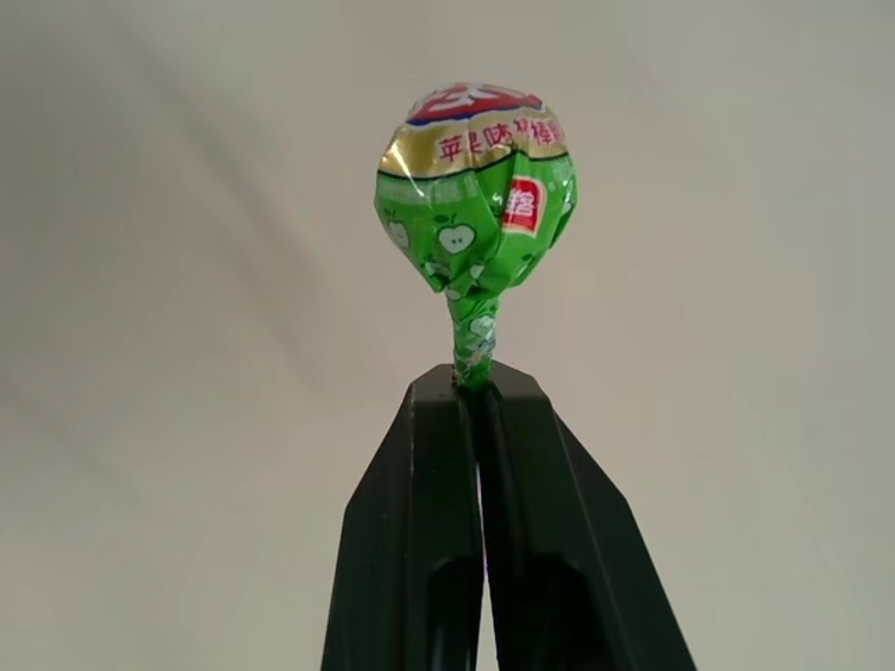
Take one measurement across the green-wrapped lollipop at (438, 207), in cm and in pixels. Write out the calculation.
Actual size: about 2.7 cm
Opposite edges: (376, 175), (538, 260)
Apparent size = sqrt((538 - 376)^2 + (260 - 175)^2) = 183 px
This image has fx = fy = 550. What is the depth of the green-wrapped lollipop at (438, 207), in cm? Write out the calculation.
Depth = focal length * actual size / apparent size = 550 * 2.7 / 183 = 8.1 cm
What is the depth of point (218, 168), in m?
0.191
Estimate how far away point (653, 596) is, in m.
0.059
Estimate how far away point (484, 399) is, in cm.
8.3
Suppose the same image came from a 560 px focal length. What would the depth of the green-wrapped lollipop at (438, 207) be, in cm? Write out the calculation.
Depth = focal length * actual size / apparent size = 560 * 2.7 / 183 = 8.3 cm
